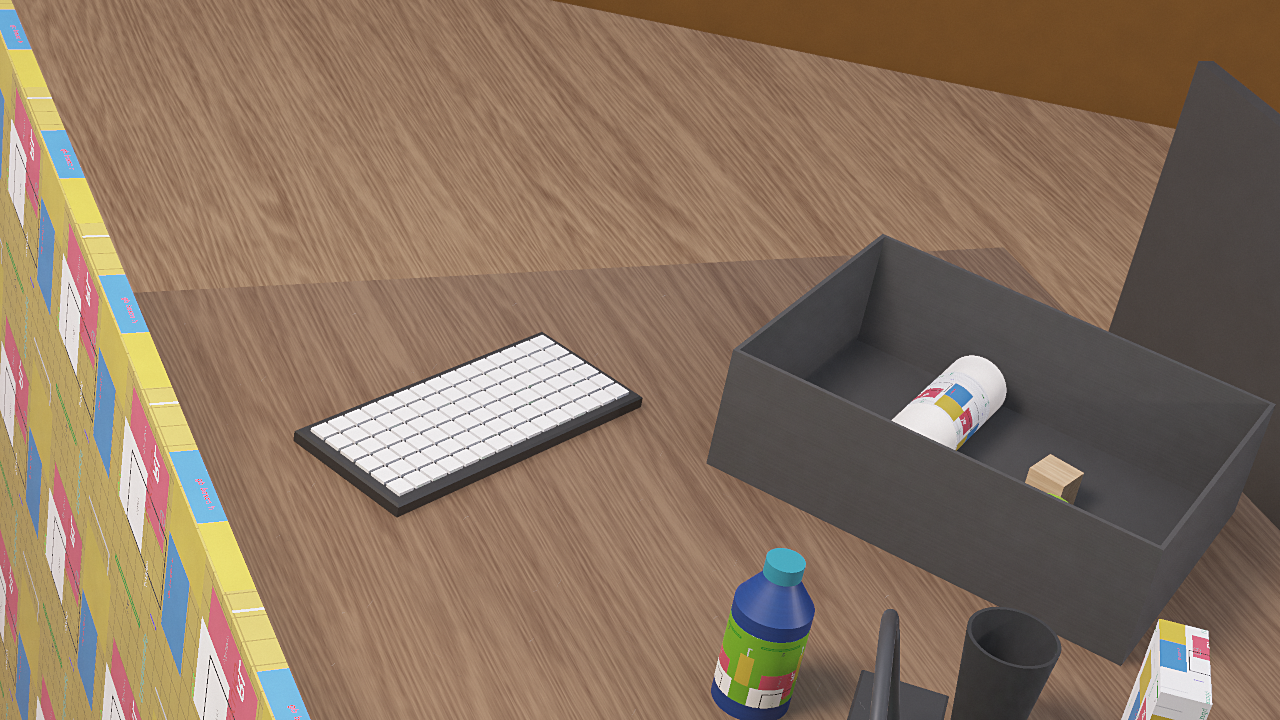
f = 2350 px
As the crow flies, the bottle @ (x=764, y=640) to the keyboard @ (x=466, y=422) is 0.41 meters.
The distance from the camera to the bottle @ (x=764, y=640) is 1.74 meters.
The scene depth at the keyboard @ (x=466, y=422) is 2.03 meters.
From the viewpoint of this photo, the spot at pixel (x=857, y=511) is 2.01 meters away.
The spot at pixel (x=1268, y=447) is at a depth of 2.44 meters.
